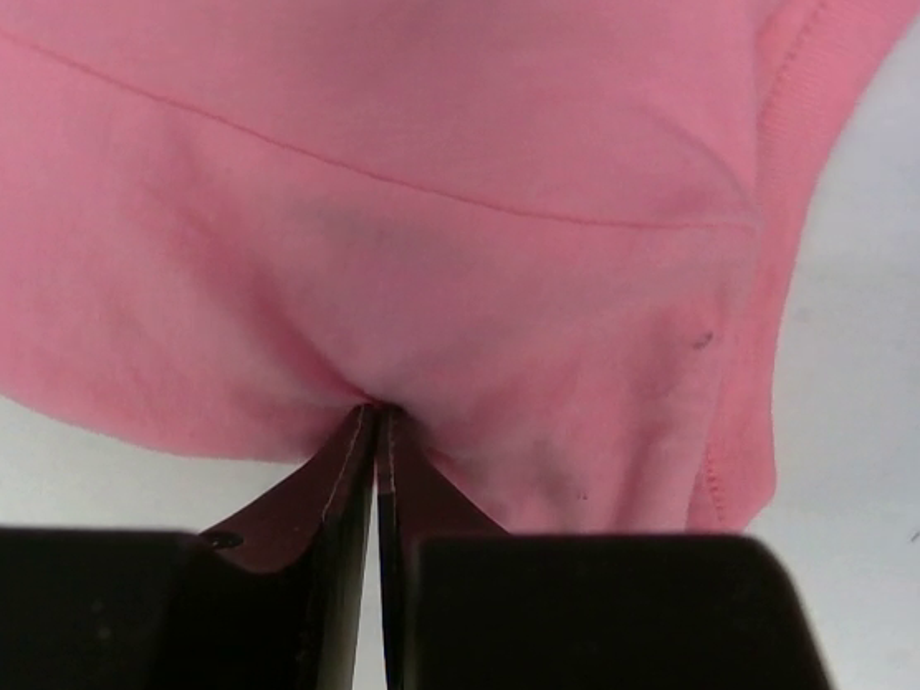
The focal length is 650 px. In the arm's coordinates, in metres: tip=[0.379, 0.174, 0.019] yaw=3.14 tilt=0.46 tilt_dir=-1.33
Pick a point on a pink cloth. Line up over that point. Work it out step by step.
Pink cloth: pixel (210, 196)
Spot straight below the gripper: (376, 422)
Error right in the image ≈ -0.034 m
Error up in the image ≈ 0.051 m
Image right, in the arm's axes = (cos(yaw), sin(yaw)) = (cos(3.14), sin(3.14)) = (-1.000, 0.002)
Image up, in the arm's axes = (-sin(yaw), cos(yaw)) = (-0.002, -1.000)
Move = error right · image right + error up · image up = -0.034 · (-1.000, 0.002) + 0.051 · (-0.002, -1.000) = (0.034, -0.051) m
New position = tip + move = (0.379, 0.174) + (0.034, -0.051) = (0.413, 0.123) m
Distance to move = √(0.034² + (-0.051)²) = 0.061 m
Lined up already (within 0.02 m)? 0.061 ≥ 0.02, so no
